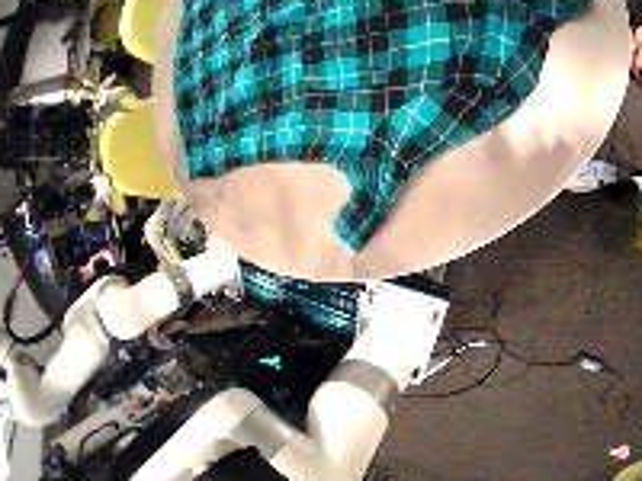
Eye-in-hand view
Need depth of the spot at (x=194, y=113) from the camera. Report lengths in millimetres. 412
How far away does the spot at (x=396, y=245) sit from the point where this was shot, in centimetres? 27.2
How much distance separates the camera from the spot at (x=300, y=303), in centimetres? 49.6
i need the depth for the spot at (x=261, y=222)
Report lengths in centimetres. 39.6
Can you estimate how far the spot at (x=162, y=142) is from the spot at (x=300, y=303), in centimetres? 53.6
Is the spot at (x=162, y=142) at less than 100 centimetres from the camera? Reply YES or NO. YES
